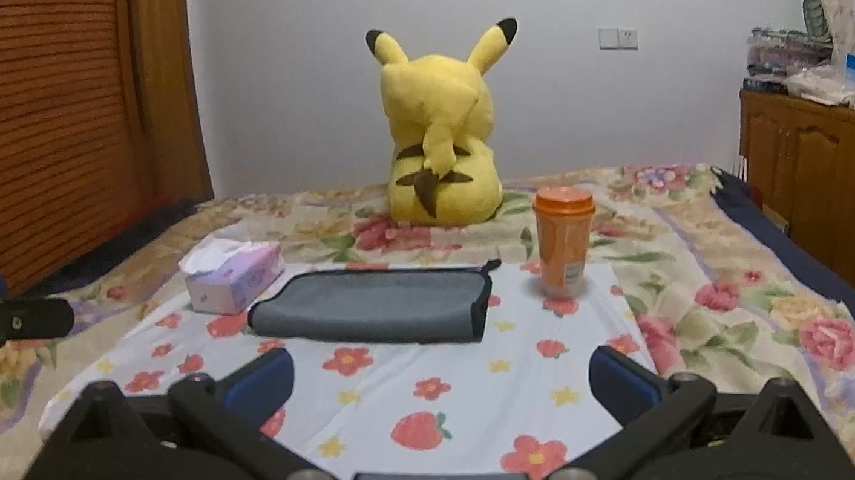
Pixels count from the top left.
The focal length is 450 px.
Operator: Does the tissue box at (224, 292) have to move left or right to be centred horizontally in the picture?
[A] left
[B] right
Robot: B
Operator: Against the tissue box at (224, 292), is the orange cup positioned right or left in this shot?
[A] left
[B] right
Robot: B
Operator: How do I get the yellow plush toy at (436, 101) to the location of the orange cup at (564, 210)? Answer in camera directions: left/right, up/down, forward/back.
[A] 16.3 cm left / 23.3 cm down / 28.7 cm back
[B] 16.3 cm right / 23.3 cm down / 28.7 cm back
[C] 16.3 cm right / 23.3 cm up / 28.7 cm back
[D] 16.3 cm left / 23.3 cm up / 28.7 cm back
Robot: B
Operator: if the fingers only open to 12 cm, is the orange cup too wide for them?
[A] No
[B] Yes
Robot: A
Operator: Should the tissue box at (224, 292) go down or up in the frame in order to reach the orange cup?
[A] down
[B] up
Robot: B
